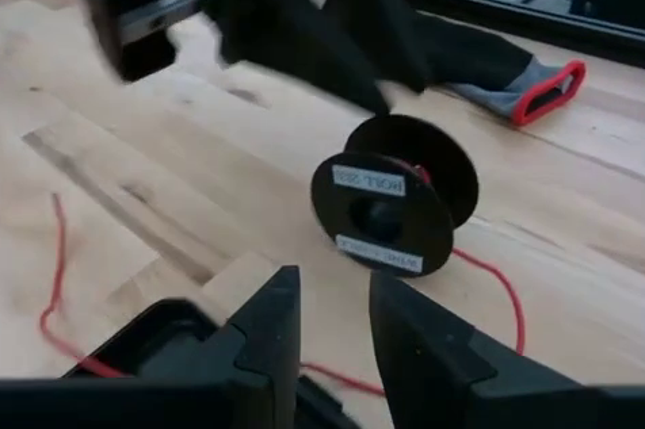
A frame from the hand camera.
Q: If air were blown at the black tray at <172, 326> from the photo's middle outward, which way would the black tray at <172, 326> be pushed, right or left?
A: left
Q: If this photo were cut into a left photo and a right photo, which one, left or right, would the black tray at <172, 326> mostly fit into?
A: left
